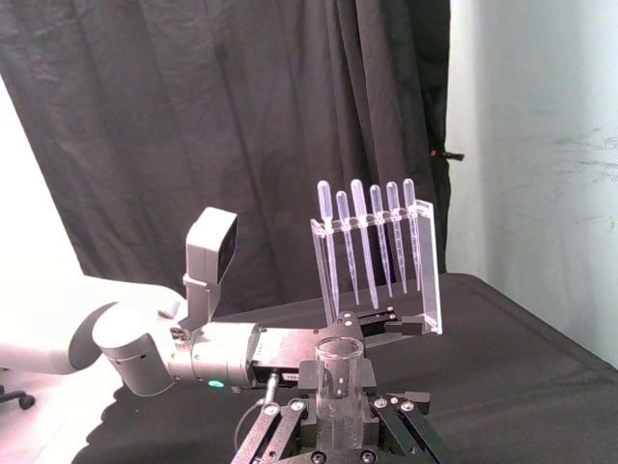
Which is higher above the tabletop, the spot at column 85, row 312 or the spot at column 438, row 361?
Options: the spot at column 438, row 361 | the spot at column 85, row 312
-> the spot at column 85, row 312
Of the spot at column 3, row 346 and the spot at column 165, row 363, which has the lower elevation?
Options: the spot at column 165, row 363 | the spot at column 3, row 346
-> the spot at column 165, row 363
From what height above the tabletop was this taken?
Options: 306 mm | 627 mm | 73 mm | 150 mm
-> 306 mm
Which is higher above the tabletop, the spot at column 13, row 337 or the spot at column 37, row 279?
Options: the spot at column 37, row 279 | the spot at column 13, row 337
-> the spot at column 37, row 279
